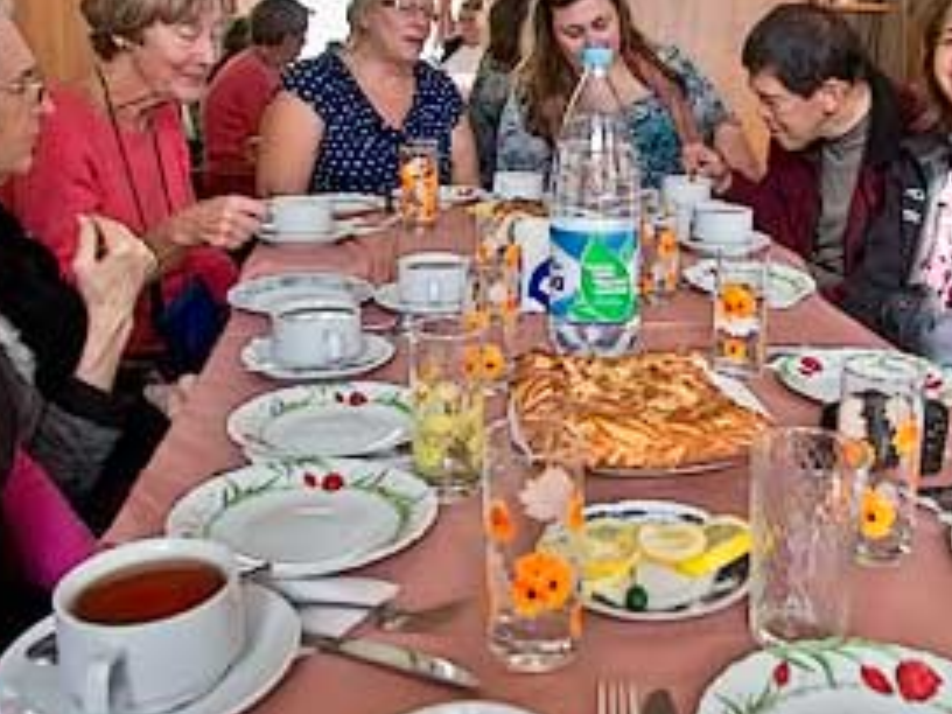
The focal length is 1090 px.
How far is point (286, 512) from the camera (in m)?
0.912
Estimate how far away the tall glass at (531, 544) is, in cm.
77.2
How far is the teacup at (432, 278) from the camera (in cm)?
149.3
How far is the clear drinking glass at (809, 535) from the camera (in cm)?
78.1
